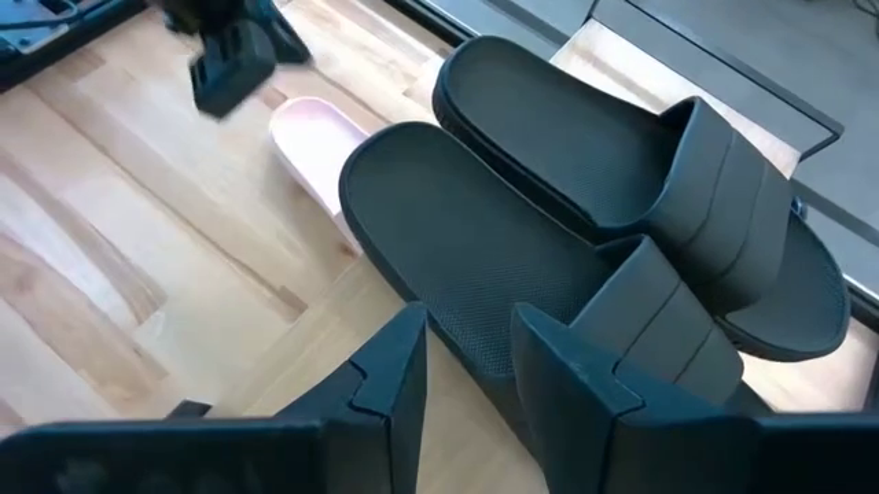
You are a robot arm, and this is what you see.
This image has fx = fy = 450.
Q1. Would a rule saying the gripper must be to the left of the strap located at column 659, row 316, in the camera's view, be satisfied?
A1. yes

Q2. If someone meant to list the strap located at column 659, row 316 and the black slide located at column 453, row 261 from left to right but mistakenly went right to left, which would they name first, the strap located at column 659, row 316 or the black slide located at column 453, row 261?
A2. the strap

